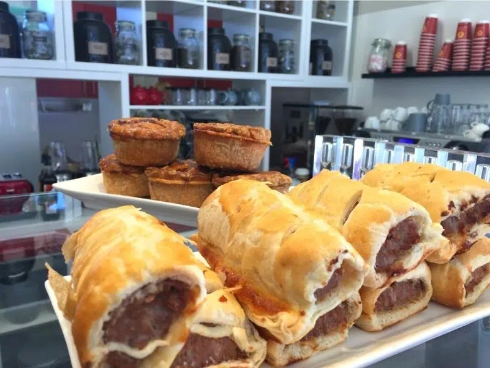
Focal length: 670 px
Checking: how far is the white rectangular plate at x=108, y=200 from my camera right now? Roughly 77.0 cm from the viewpoint.
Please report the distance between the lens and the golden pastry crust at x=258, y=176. Estimated at 73.1 cm.
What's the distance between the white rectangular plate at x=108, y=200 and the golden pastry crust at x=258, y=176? That's roughly 18.0 cm.
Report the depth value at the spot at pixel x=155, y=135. Roughly 76.7 cm.
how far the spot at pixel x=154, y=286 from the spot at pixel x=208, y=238 It comes to 13.6 cm.
